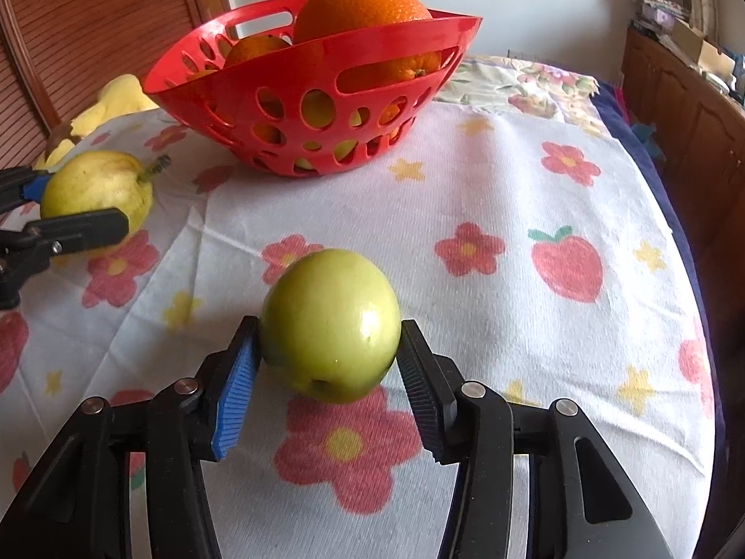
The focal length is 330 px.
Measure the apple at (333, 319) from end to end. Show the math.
Actual span ≈ 5.1 cm
Endpoints: (301, 394), (362, 256)
Apparent span = √((362 - 301)² + (394 - 256)²) = 151 px
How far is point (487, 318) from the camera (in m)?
0.132
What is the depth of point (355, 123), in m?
0.158
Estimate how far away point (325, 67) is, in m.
0.113
